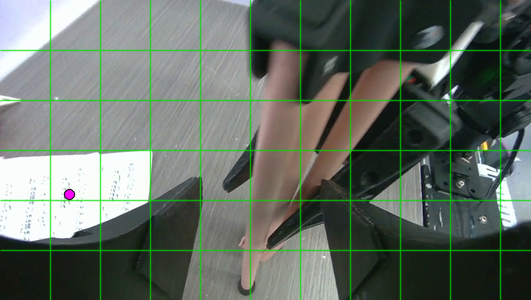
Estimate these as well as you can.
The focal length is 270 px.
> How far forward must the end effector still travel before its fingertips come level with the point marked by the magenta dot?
Roughly 10.1 cm.
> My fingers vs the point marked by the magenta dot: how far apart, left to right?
Left 25.5 cm.
